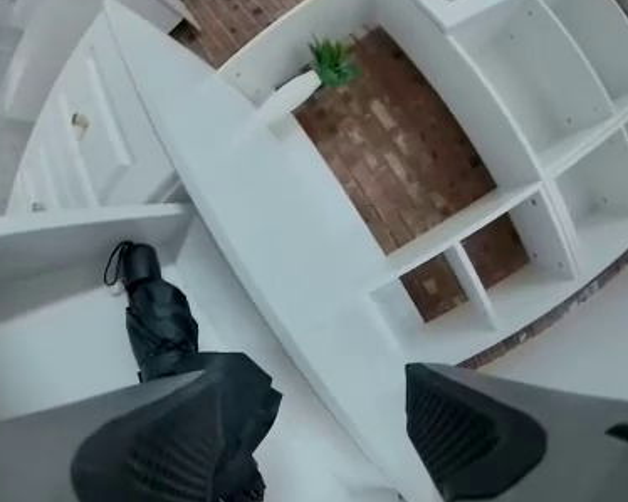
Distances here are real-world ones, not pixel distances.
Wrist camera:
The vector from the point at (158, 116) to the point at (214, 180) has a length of 0.10 meters.
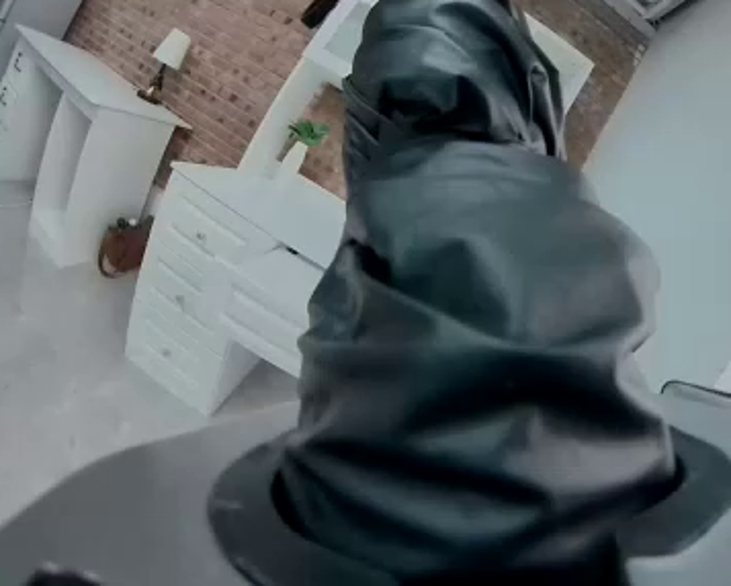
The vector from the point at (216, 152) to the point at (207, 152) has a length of 0.05 meters.
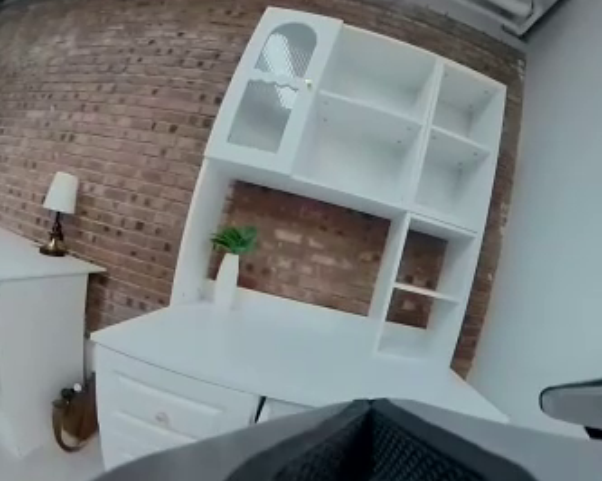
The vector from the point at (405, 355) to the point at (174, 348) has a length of 0.73 meters.
